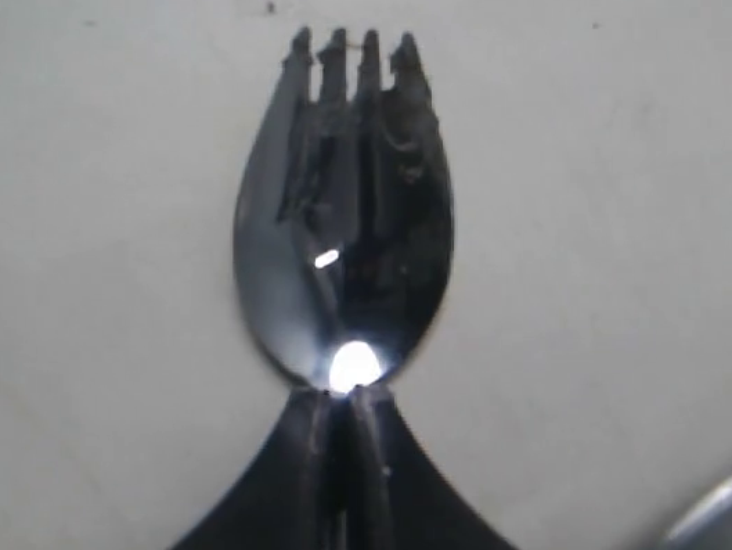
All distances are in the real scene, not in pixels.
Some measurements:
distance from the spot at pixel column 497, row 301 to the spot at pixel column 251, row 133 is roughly 6 cm
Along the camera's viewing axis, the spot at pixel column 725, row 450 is 13 cm out.
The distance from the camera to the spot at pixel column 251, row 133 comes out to 13 cm.
